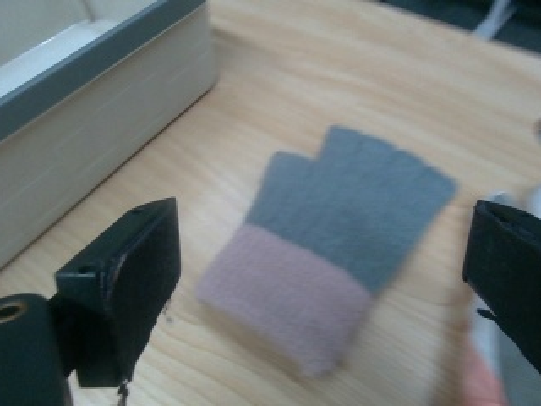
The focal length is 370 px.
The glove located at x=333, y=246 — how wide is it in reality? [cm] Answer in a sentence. The physical width of the glove located at x=333, y=246 comes out to 9.3 centimeters.
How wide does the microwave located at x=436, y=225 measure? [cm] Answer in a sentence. I can't tell, because I don't see any microwave.
